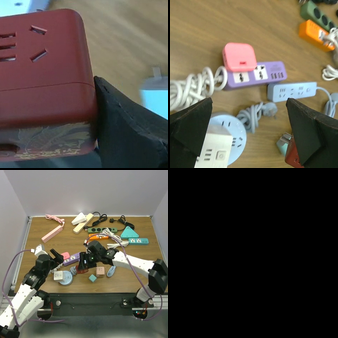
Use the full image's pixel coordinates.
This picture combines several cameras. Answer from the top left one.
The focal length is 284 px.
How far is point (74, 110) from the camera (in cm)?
10.8
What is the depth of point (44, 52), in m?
0.12
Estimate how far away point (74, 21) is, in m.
0.13
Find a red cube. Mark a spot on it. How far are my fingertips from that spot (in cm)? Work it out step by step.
Where the fingertips would meet: at (34, 84), depth ≈ 14.9 cm
Red cube: at (29, 74), depth ≈ 11.7 cm
Forward = object depth - fingertip depth = 11.7 - 14.9 = -3.2 cm
Right of the fingertips ≈ -0.1 cm
Down from the fingertips ≈ -0.8 cm
Total distance = √(forward² + right² + down²) = √((-3.2)² + (-0.1)² + (-0.8)²) = 3.3 cm
